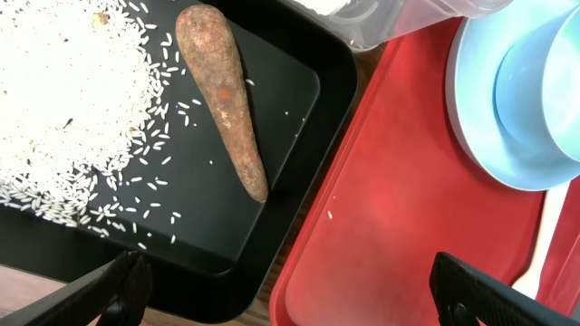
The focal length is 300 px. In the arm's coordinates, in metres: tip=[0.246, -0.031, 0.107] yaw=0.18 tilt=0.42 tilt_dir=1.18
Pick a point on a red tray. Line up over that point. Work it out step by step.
Red tray: pixel (410, 204)
Going straight down, the gripper lands at: (251, 197)
Error right in the image ≈ 0.133 m
Error up in the image ≈ -0.014 m
Image right, in the arm's axes = (cos(yaw), sin(yaw)) = (cos(0.18), sin(0.18)) = (0.984, 0.179)
Image up, in the arm's axes = (-sin(yaw), cos(yaw)) = (-0.179, 0.984)
Move = error right · image right + error up · image up = 0.133 · (0.984, 0.179) + (-0.014) · (-0.179, 0.984) = (0.133, 0.010) m
Goal = tip + move = (0.246, -0.031) + (0.133, 0.010) = (0.379, -0.021) m
Length of the move = √(0.133² + 0.010²) = 0.133 m
Lined up before the move (within 0.02 m)? 0.133 ≥ 0.02, so no
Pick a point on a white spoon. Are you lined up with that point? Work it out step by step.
White spoon: pixel (526, 284)
Going straight down, the gripper lands at: (251, 197)
Error right in the image ≈ 0.260 m
Error up in the image ≈ -0.096 m
Image right, in the arm's axes = (cos(yaw), sin(yaw)) = (cos(0.18), sin(0.18)) = (0.984, 0.179)
Image up, in the arm's axes = (-sin(yaw), cos(yaw)) = (-0.179, 0.984)
Move = error right · image right + error up · image up = 0.260 · (0.984, 0.179) + (-0.096) · (-0.179, 0.984) = (0.273, -0.048) m
Goal = tip + move = (0.246, -0.031) + (0.273, -0.048) = (0.519, -0.079) m
Length of the move = √(0.273² + (-0.048)²) = 0.277 m
Lined up (within 0.02 m)? 0.277 ≥ 0.02, so no
